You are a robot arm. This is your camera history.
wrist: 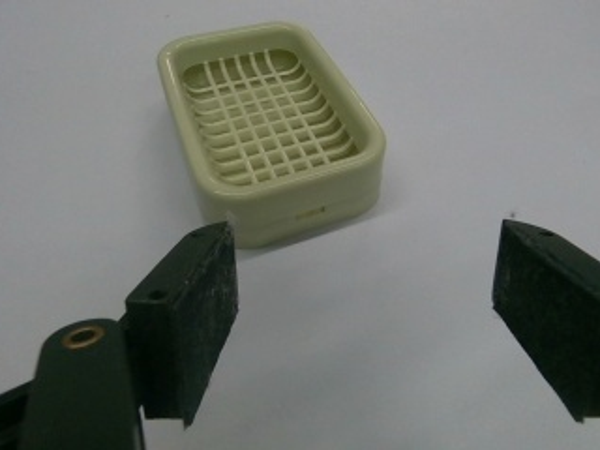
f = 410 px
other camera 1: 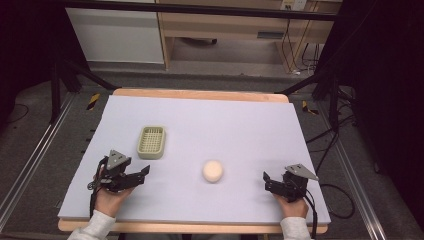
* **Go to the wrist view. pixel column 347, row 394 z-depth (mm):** 145
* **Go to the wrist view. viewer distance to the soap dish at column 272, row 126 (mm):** 207
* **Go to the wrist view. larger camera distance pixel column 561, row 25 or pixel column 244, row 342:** pixel column 561, row 25
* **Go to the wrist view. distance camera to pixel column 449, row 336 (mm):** 157
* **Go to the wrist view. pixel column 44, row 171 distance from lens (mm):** 211
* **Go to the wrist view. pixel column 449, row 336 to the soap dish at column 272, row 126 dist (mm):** 128
